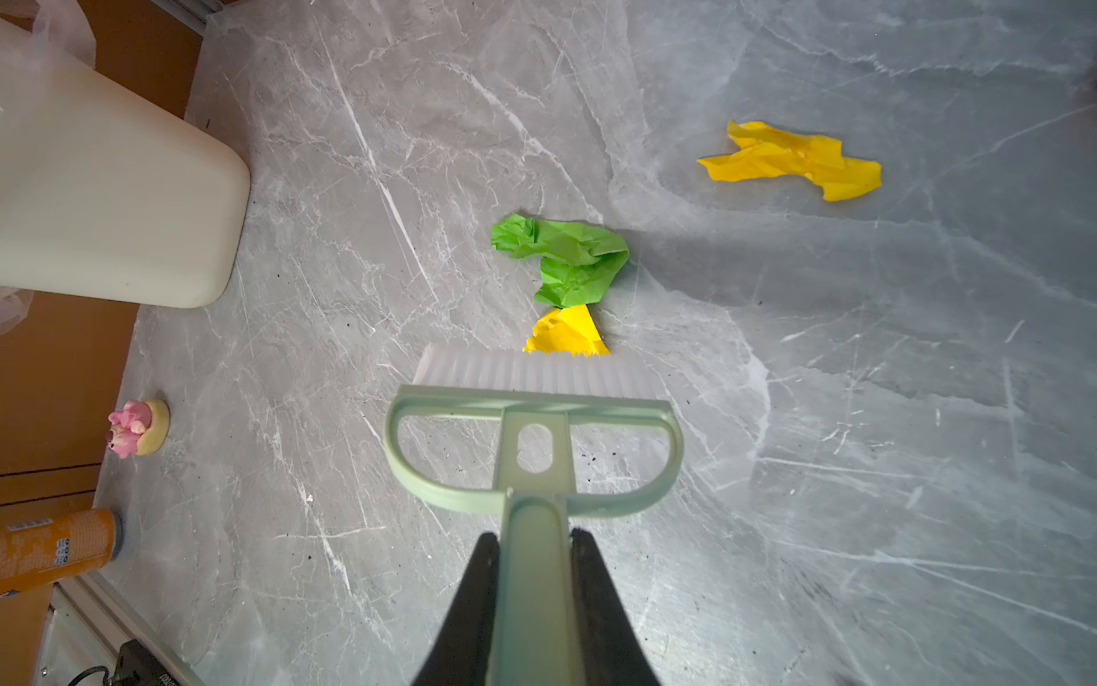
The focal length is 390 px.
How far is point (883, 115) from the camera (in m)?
0.21
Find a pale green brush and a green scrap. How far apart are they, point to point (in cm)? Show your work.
Pale green brush: pixel (523, 389), depth ≈ 11.8 cm
Green scrap: pixel (584, 253), depth ≈ 24.3 cm
Difference across the image ≈ 7.1 cm
Depth difference = 24.3 - 11.8 = 12.5 cm
Distance = sqrt(difference across the image^2 + depth difference^2) = sqrt(7.1^2 + 12.5^2) = 14.4 cm
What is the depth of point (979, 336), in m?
0.18
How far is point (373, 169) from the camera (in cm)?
36.2
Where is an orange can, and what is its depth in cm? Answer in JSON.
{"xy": [89, 544], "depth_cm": 43.8}
